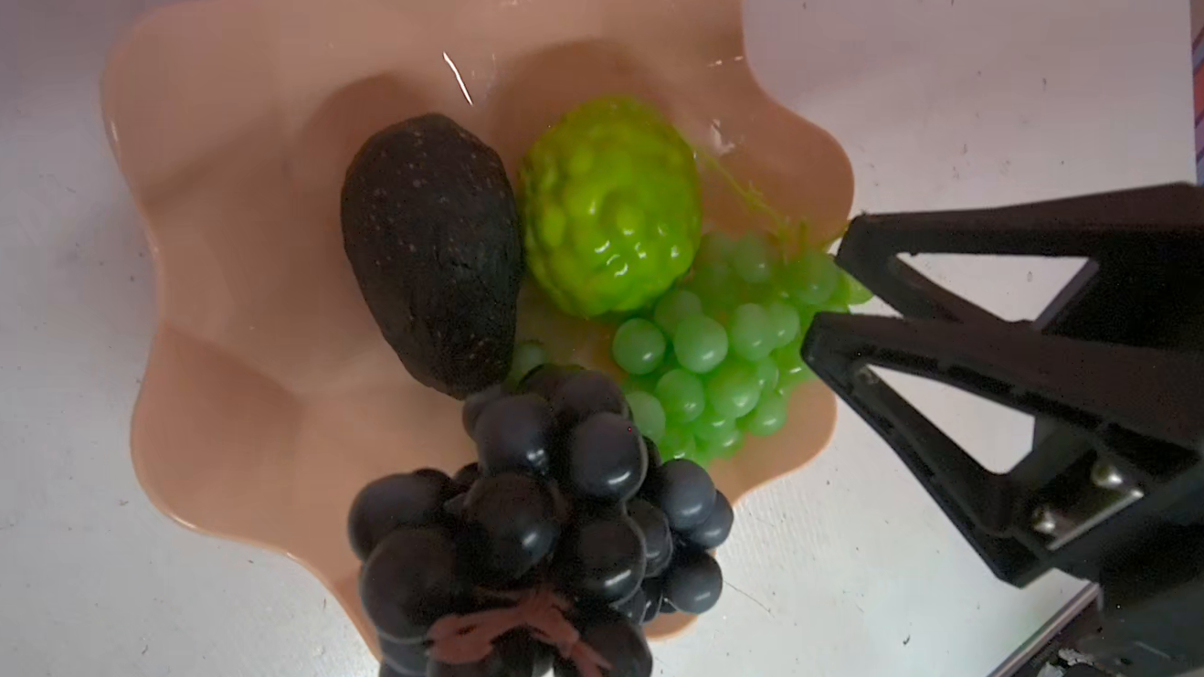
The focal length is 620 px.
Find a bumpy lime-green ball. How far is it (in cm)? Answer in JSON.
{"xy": [607, 206], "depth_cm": 19.6}
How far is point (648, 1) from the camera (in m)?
0.221
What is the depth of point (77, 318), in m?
0.201
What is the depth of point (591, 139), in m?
0.199
